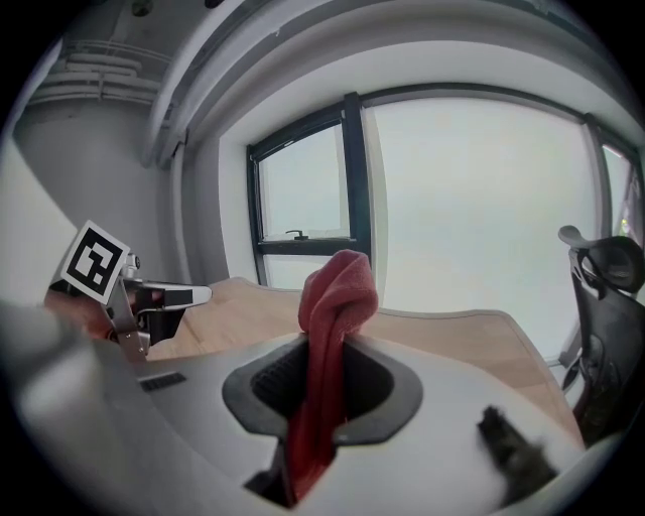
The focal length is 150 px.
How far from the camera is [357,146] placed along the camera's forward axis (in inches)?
26.92

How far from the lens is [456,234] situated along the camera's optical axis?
1.981 ft

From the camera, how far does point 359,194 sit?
2.397 feet

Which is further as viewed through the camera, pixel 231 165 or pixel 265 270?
pixel 265 270

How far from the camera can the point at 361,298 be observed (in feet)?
0.30

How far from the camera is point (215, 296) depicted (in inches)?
25.53

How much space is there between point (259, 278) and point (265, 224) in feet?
1.57

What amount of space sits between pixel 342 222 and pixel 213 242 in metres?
1.04

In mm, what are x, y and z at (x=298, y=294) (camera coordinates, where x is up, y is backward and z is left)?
(-164, -631, 107)

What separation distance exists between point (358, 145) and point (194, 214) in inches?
63.55

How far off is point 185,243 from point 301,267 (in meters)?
1.21

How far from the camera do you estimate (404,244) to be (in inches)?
29.59

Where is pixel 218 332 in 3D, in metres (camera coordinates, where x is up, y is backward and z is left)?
(-0.230, -0.380, 0.320)

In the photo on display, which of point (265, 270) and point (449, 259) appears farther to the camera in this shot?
point (265, 270)

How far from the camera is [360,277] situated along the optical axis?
0.10 meters

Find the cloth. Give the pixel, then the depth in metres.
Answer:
(333, 302), 0.091 metres

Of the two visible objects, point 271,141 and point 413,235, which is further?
point 271,141

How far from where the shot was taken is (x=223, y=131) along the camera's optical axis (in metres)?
0.83
